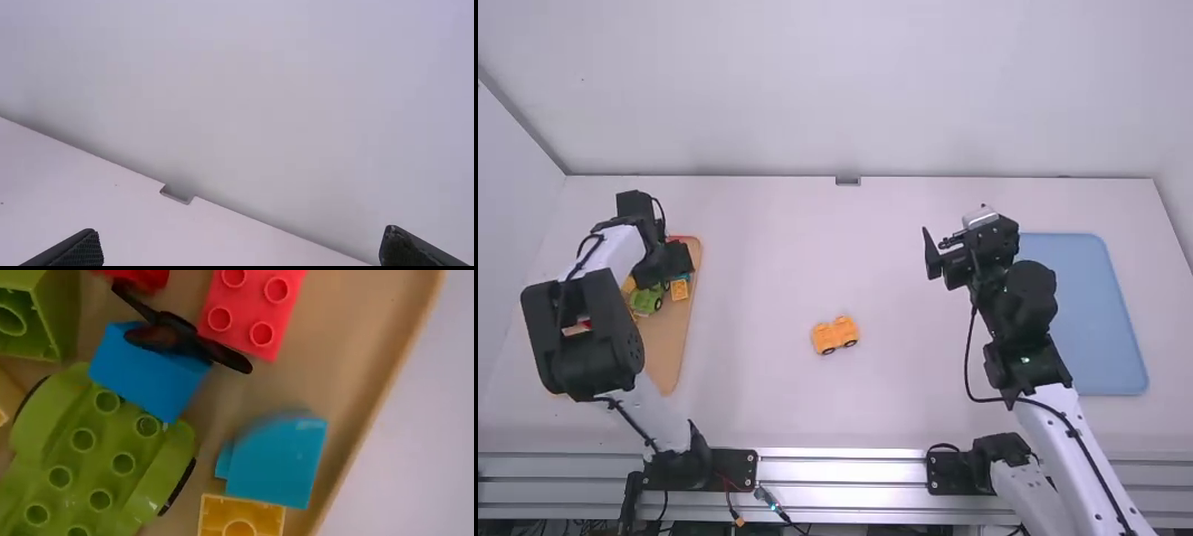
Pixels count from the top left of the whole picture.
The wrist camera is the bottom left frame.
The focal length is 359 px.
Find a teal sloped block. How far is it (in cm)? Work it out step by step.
Pixel: (276, 461)
Endpoints: (223, 447), (318, 465)
Apparent size = √((318 - 223)² + (465 - 447)²) = 97 px
Actual size ≈ 3.6 cm
Distance from the camera = focal length · actual size / apparent size = 359 · 3.6 / 97 = 13.3 cm
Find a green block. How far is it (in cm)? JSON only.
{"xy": [14, 295], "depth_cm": 11.8}
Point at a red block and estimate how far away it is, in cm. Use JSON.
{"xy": [261, 282], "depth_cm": 13.1}
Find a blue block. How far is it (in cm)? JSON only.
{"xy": [148, 373], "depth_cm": 11.5}
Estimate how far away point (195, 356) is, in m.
0.126
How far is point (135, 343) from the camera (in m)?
0.109
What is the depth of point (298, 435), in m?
0.120
